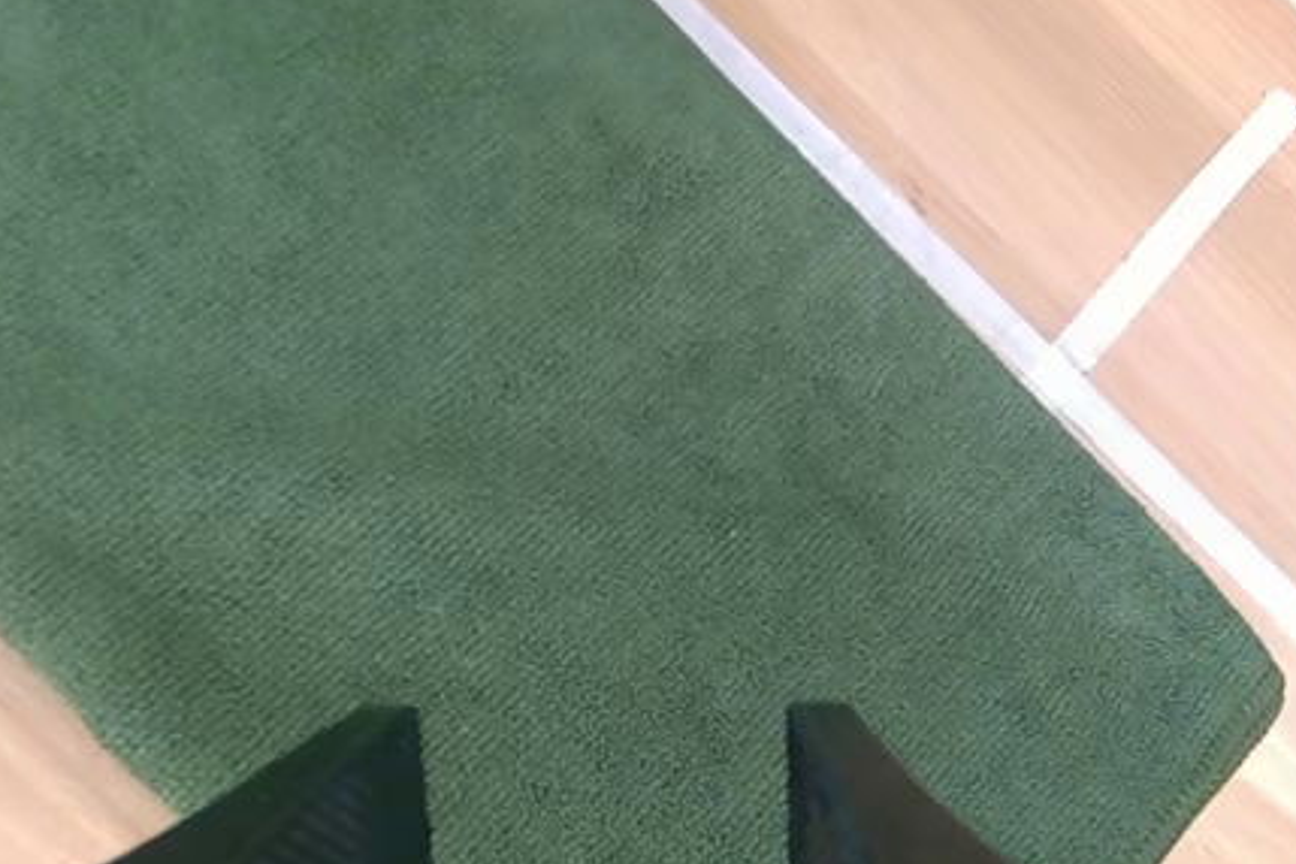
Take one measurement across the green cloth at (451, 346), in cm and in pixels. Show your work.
True size ≈ 19.7 cm
Edge pixels: (83, 711), (721, 80)
Size in pixels = √((721 - 83)² + (711 - 80)²) = 897 px
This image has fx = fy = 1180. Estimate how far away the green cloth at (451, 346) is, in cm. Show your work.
Depth = focal length × true size / size in pixels = 1180 × 19.7 / 897 = 25.9 cm
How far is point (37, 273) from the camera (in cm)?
23.4
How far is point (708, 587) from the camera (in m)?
0.256
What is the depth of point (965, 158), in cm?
30.5
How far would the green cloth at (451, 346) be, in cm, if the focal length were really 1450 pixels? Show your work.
Depth = focal length × true size / size in pixels = 1450 × 19.7 / 897 = 31.8 cm
